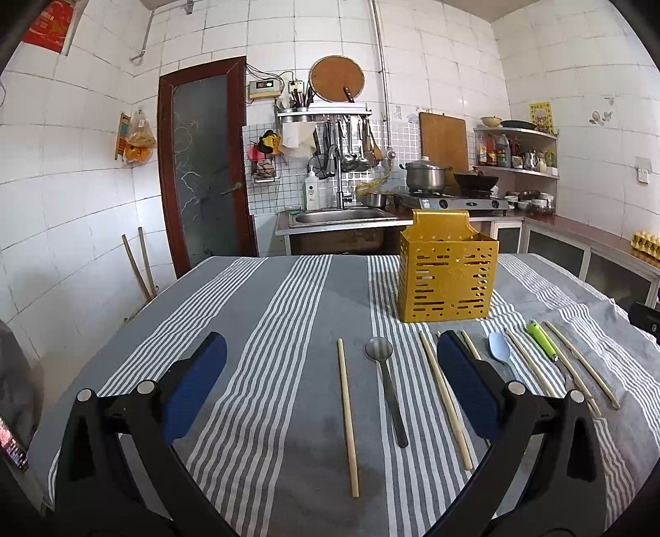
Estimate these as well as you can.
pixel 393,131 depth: 155.4 cm
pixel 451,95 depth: 151.9 cm
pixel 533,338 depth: 28.3 cm
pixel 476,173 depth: 132.2 cm
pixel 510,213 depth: 136.6 cm
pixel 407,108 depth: 151.2 cm
